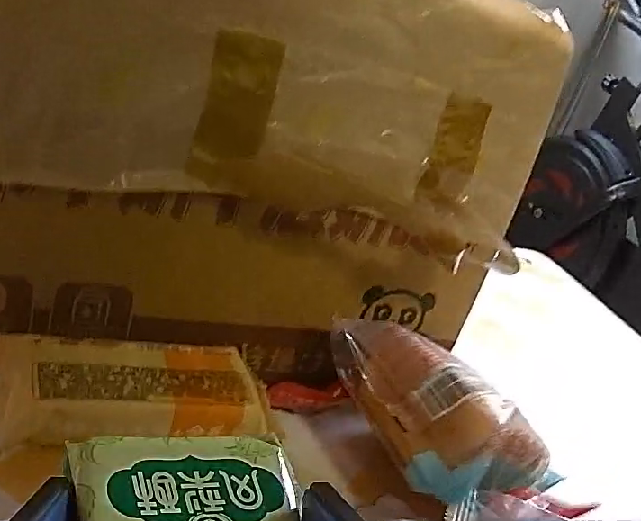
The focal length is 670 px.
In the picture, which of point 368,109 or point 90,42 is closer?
point 90,42

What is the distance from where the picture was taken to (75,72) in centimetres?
23.2

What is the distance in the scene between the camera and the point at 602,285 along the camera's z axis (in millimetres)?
1717

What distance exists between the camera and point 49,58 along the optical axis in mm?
225

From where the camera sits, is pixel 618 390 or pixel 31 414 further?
pixel 618 390

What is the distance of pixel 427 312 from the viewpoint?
0.365m

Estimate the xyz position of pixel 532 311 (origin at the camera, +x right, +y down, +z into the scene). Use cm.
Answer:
(19.3, 4.2, 58.7)

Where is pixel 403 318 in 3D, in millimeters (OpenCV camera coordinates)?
(45, 30, 359)

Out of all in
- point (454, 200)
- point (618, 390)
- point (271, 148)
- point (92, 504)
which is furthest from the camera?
point (618, 390)

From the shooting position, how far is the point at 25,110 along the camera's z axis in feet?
0.756

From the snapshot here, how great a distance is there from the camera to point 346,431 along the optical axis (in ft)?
1.101

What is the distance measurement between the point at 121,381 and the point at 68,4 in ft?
0.494

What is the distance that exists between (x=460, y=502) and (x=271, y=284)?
13.1cm

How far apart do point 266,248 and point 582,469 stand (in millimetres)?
239

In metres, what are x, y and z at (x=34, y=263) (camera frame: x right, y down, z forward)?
(-0.118, 0.000, 0.262)

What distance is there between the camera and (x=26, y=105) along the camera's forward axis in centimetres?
23.0

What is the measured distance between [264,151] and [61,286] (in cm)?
10.3

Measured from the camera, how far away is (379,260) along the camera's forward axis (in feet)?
1.094

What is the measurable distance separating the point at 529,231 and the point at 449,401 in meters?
1.690

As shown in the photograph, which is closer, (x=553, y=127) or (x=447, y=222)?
(x=447, y=222)

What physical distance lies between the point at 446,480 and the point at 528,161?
0.563 ft

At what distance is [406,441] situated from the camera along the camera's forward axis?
280 mm

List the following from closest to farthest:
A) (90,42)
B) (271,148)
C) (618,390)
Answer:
1. (90,42)
2. (271,148)
3. (618,390)
